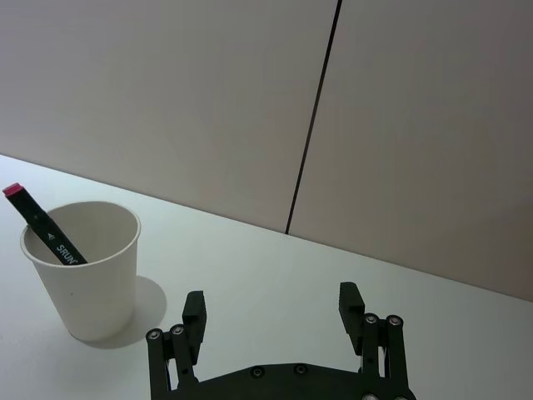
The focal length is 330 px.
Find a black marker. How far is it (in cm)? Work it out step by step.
Pixel: (50, 232)
Edges: (36, 234), (52, 219)
Apparent size = √((52 − 36)² + (234 − 219)²) = 22 px
Real size ≈ 1.6 cm
Depth = focal length × real size ÷ apparent size = 330 × 1.6 ÷ 22 = 24.0 cm
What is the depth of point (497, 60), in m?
0.316
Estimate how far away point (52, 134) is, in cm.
50.7
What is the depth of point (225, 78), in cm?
39.9
